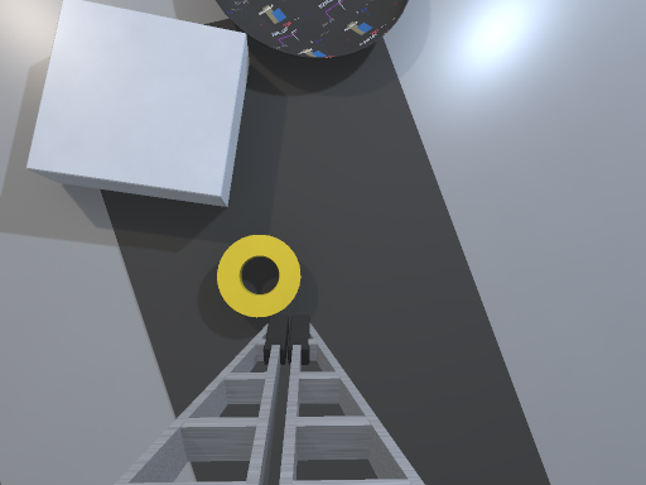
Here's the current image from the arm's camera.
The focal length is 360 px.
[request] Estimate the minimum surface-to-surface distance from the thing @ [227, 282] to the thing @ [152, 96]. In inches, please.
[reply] Approx. 1.3 inches.
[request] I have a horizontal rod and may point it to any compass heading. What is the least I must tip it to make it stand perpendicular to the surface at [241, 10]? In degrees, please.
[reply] Approx. 61°.
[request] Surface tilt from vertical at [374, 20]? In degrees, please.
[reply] Approx. 61°.
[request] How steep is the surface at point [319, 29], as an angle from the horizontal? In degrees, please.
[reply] Approx. 0°.
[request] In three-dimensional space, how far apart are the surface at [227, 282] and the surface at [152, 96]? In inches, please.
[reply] Approx. 5.9 inches.
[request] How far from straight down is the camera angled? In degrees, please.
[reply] Approx. 10°.
